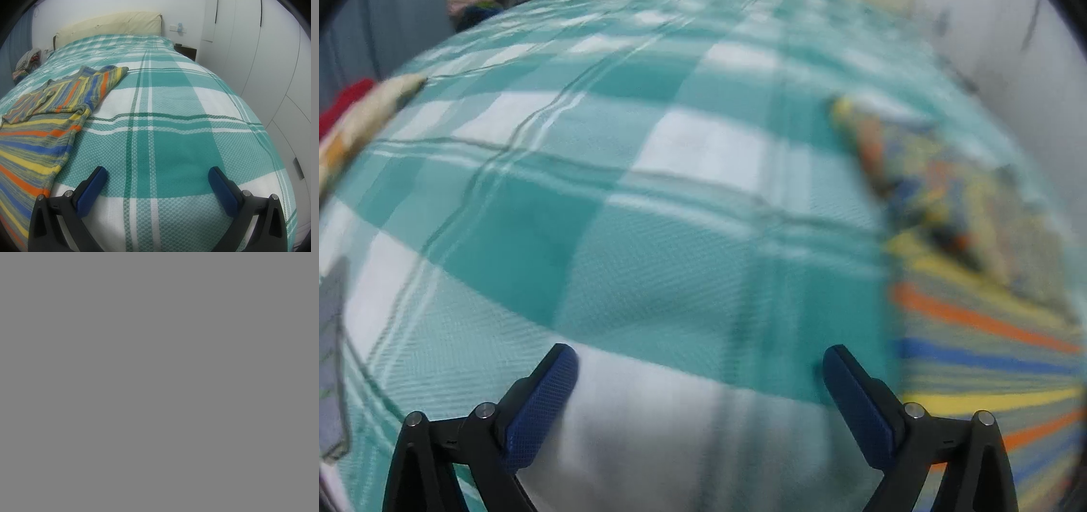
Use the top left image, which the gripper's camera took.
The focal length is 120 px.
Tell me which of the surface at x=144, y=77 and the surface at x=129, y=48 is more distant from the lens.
the surface at x=129, y=48
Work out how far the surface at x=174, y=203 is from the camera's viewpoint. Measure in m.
0.075 meters
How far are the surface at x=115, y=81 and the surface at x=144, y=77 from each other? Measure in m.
0.056 meters
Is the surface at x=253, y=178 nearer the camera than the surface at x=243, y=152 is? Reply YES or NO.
YES
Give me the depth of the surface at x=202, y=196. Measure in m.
0.079 meters
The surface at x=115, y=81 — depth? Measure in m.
0.197 meters
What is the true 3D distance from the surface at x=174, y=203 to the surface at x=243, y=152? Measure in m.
0.097 meters
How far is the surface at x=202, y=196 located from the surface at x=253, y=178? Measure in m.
0.064 meters
